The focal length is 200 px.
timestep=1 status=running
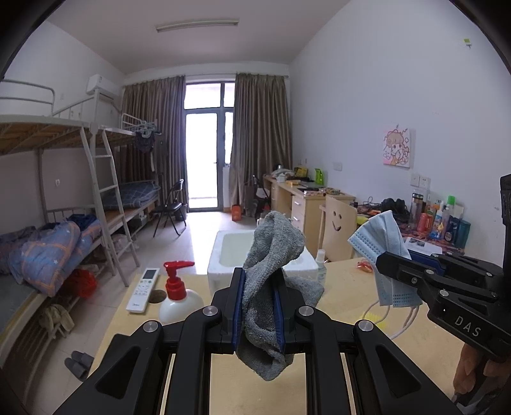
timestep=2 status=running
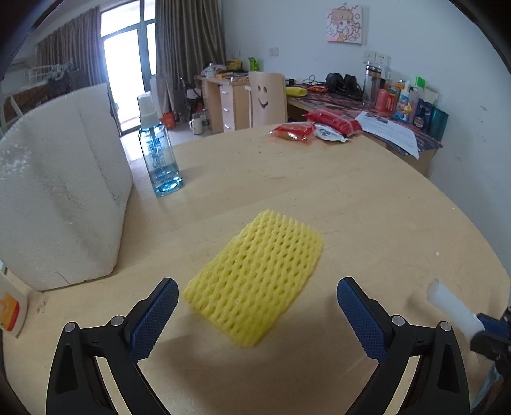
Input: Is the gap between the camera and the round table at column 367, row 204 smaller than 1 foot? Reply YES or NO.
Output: YES
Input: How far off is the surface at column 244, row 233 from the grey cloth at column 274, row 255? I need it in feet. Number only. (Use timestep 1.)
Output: 1
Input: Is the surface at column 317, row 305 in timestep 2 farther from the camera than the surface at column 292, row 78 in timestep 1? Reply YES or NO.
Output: NO
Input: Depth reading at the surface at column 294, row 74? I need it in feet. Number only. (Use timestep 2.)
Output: 4
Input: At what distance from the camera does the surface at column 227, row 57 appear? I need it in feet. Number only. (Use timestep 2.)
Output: 7
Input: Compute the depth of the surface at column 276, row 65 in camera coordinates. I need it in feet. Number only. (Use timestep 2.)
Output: 5
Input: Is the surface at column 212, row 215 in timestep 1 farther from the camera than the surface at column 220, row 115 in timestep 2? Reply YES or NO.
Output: YES
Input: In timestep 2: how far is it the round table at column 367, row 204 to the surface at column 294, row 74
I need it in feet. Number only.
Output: 5
